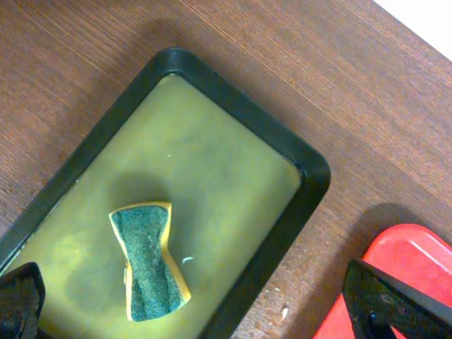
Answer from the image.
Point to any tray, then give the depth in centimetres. [223, 152], 29.9 cm
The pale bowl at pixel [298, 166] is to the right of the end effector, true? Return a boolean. I can't see the pale bowl here.
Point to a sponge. [149, 259]
